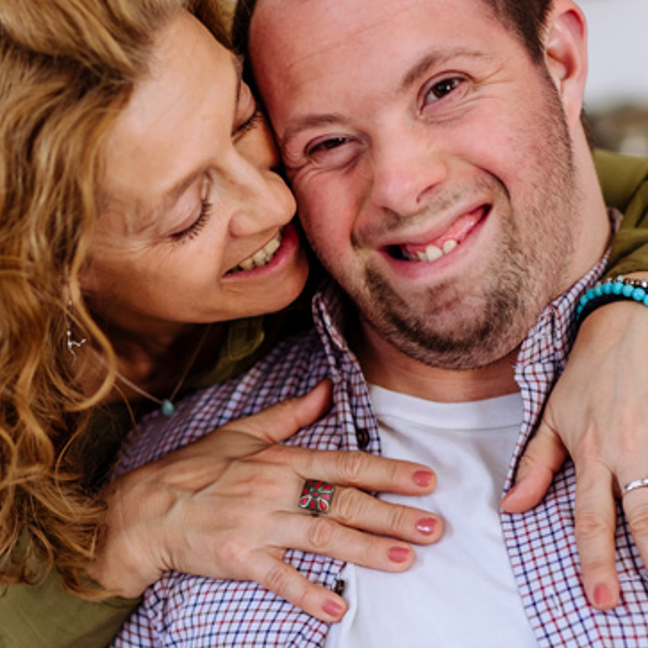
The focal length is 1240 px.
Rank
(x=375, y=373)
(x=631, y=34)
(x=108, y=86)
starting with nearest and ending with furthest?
(x=108, y=86), (x=375, y=373), (x=631, y=34)

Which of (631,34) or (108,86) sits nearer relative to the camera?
(108,86)

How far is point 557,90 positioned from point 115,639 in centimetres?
75

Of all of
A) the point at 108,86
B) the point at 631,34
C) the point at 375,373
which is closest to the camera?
the point at 108,86

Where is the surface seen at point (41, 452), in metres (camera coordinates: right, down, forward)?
(-0.28, 0.13, 1.20)

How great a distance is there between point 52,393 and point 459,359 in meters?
0.42

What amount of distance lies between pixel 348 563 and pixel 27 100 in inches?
21.4

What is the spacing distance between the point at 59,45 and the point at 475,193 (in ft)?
1.37

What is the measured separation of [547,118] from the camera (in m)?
1.25

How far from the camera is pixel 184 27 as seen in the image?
1.20 m

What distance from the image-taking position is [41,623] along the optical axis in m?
1.27

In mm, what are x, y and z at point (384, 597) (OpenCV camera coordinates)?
(59, 267, 1216)

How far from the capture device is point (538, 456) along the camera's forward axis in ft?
3.92

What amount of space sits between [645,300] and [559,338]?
0.31 feet

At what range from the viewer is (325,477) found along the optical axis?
126 cm

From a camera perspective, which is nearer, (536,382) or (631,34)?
(536,382)

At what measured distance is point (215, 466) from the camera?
130cm

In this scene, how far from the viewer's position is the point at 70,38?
111cm

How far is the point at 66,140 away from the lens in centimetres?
112

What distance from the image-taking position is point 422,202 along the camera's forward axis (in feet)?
3.92

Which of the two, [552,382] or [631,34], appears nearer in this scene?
[552,382]

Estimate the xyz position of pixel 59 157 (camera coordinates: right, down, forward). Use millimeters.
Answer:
(-242, -152, 1125)

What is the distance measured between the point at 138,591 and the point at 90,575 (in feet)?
0.17
